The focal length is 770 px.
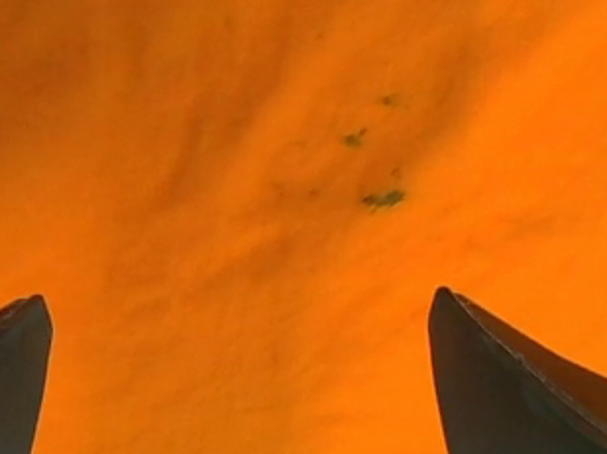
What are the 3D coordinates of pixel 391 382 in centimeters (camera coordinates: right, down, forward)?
(3.0, 5.3, 26.9)

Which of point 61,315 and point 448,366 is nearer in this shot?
point 448,366

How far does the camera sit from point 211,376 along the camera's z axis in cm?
24.7

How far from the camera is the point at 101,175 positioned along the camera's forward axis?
208 mm

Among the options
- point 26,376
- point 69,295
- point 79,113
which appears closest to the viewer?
point 26,376

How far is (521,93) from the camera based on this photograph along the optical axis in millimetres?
234

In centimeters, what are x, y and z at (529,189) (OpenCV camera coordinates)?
(7.1, -1.2, 25.0)

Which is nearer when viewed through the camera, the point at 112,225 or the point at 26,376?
the point at 26,376

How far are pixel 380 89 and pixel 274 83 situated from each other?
31 millimetres

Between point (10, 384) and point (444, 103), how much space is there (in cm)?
15.2

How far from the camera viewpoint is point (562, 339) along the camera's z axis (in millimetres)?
283

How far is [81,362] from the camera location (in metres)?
0.23

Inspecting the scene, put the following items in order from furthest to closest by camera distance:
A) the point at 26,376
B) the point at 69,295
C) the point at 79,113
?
the point at 69,295, the point at 79,113, the point at 26,376

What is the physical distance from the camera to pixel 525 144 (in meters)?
0.24

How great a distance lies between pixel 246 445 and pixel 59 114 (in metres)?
0.13

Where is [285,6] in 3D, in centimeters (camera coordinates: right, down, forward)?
(-0.5, -5.8, 20.3)

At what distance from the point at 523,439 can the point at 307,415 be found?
0.17 meters

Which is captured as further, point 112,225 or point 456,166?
point 456,166

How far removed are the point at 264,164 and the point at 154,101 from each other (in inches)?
1.45

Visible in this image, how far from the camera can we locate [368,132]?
226mm

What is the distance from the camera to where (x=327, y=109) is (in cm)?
21.9

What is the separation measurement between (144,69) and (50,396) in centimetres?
10.7

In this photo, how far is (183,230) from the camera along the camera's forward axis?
223 millimetres
